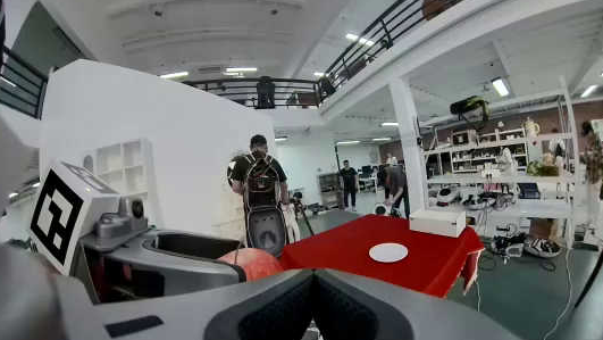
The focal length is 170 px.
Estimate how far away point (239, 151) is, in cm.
211.6
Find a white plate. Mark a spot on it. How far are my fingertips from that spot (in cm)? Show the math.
Where the fingertips would meet: pixel (307, 269), depth ≈ 10.7 cm
White plate: pixel (388, 253), depth ≈ 65.4 cm
Forward = object depth − fingertip depth = 65.4 − 10.7 = 54.7 cm
Right of the fingertips ≈ 29.7 cm
Down from the fingertips ≈ 21.2 cm
Total distance = √(forward² + right² + down²) = √(54.7² + 29.7² + 21.2²) = 65.8 cm
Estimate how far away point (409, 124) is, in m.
2.301
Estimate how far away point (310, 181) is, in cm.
533.9
